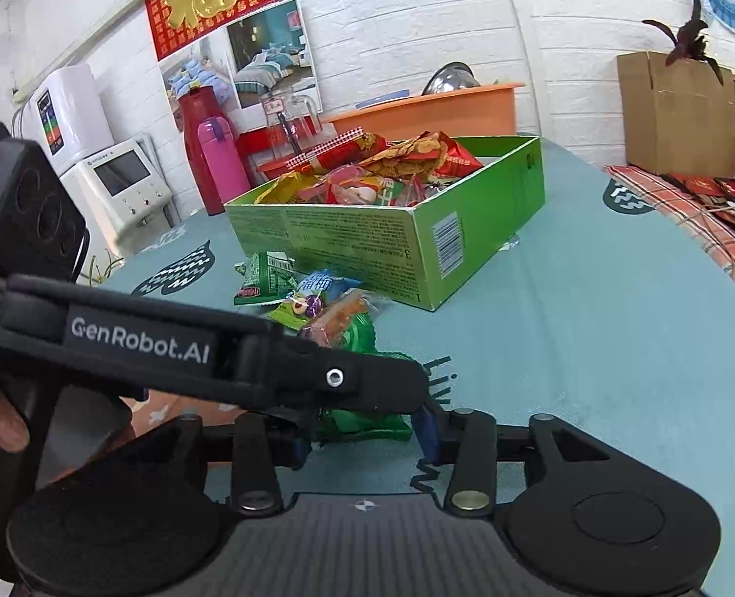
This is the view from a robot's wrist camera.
### Determine the additional camera distance of the pink bottle at (223, 163) over pixel (160, 280). Give it in centimetres.
Roughly 13.8 cm.

### how far pixel (261, 267) from pixel (228, 305)
Give it in centimetres.
Roughly 6.6 cm.

### Would you say pixel (673, 263) lies more than 13 cm from where the camera is? Answer yes or no.
Yes.

### How far is pixel (261, 267) from where the picture was taken? Give it in centimetres.
Roughly 27.0 cm.

### Which lies at a shorter distance from the camera: pixel (646, 448) or pixel (482, 42)?
Pixel (646, 448).

